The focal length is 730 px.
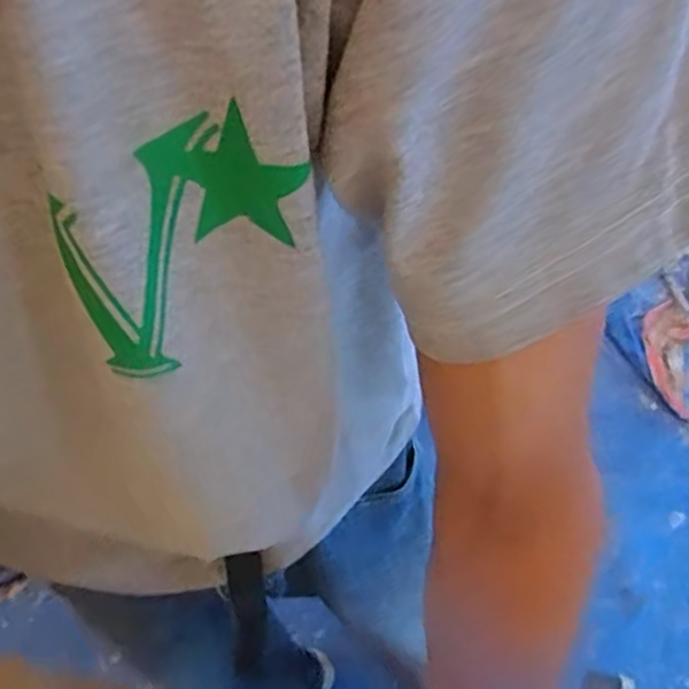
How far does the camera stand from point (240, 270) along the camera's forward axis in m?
0.216

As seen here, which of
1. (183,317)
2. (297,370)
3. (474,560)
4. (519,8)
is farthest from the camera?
(474,560)

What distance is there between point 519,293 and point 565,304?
1.7 cm

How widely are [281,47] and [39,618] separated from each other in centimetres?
138.4

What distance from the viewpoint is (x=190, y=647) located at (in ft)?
2.287

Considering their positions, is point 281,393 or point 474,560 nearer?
point 281,393

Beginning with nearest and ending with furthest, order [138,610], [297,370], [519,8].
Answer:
[519,8], [297,370], [138,610]

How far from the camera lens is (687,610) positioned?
1.300 m

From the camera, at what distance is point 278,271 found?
0.216 metres

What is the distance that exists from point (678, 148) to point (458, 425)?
116 mm

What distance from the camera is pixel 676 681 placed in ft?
3.997

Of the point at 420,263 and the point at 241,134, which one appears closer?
the point at 241,134

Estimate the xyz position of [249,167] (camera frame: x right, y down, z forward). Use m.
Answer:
(-0.023, -0.043, 0.190)

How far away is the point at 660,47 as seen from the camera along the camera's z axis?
0.641ft

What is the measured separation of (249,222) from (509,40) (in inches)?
3.03

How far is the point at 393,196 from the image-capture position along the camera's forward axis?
19.3 centimetres

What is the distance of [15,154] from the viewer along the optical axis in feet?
0.625

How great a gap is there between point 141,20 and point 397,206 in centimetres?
7.0

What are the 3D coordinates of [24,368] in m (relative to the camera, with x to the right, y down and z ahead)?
(-0.112, 0.009, 0.261)

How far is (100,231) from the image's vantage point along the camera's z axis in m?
0.186

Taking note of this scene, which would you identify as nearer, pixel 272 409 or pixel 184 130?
pixel 184 130

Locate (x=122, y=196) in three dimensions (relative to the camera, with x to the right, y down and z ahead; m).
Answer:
(-0.053, -0.034, 0.185)

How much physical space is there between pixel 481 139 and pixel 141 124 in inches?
3.20
